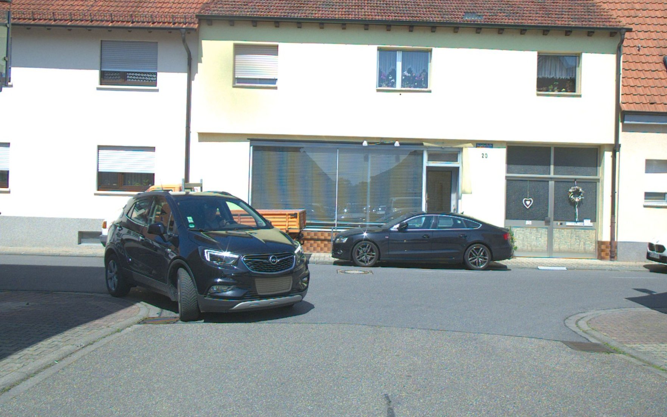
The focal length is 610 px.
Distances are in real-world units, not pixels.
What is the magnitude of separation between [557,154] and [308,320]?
1289 cm

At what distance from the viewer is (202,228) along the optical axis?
9527mm

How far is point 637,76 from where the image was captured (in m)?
18.4

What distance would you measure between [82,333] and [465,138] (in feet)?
43.6

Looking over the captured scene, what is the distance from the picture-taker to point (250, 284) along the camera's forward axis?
25.4ft

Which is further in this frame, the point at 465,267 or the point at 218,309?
the point at 465,267

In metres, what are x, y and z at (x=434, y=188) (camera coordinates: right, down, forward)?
(3.68, -0.69, 22.11)

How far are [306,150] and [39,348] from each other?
41.4ft

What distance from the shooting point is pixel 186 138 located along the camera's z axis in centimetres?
1827

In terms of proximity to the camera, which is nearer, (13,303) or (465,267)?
(13,303)

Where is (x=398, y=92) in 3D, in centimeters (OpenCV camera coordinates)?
(192, -326, 1791)

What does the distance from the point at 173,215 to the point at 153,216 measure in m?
0.77

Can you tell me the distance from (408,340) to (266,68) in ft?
42.3

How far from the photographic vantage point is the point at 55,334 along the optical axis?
22.5 feet

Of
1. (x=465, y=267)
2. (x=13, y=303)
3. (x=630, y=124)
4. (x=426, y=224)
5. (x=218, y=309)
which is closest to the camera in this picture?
(x=218, y=309)

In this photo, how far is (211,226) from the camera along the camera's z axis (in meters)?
9.50

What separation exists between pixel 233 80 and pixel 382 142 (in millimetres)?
4729

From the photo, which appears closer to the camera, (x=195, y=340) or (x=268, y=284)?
(x=195, y=340)

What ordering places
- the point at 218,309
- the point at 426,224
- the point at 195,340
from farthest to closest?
the point at 426,224 → the point at 218,309 → the point at 195,340

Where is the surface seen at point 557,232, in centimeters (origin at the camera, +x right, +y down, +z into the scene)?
(674, 70, 1833)

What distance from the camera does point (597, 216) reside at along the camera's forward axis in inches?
721

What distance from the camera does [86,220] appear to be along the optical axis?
1832 centimetres

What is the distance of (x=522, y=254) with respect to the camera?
60.1 ft
